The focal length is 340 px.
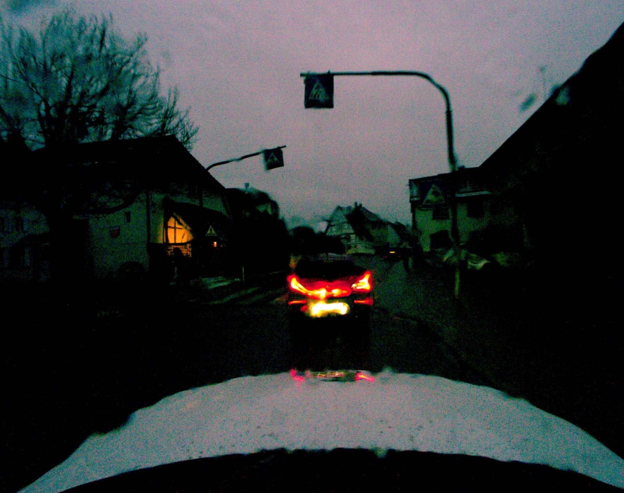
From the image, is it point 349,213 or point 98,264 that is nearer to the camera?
point 98,264

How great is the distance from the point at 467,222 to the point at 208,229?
2435 centimetres

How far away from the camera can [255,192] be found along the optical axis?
5620cm

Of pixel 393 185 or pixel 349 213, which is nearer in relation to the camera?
pixel 393 185

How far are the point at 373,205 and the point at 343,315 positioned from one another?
147 inches

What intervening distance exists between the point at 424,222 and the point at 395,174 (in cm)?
2571

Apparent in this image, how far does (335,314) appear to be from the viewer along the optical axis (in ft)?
20.5

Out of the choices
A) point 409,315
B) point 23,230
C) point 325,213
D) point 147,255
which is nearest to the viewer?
point 325,213

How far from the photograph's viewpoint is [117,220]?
72.3 feet

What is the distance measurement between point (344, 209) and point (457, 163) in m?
67.4

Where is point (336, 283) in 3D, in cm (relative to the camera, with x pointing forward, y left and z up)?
(638, -50, -69)

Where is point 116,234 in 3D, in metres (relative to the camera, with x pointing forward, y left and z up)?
(21.94, 12.15, 0.74)

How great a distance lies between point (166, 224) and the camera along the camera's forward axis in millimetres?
23013

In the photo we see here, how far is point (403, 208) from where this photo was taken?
8959 millimetres

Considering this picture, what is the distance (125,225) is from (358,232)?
179ft

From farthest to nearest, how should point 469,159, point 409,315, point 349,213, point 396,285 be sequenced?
point 349,213 > point 396,285 > point 469,159 > point 409,315

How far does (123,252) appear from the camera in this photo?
21.8 metres

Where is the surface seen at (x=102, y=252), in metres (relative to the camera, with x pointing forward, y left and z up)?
(22.14, 13.13, -0.37)

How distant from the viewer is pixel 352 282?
6409 millimetres

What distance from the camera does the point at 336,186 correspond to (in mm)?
6392

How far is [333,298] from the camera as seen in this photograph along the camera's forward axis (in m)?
6.32

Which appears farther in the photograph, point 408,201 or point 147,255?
point 147,255

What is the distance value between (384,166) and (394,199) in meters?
0.91
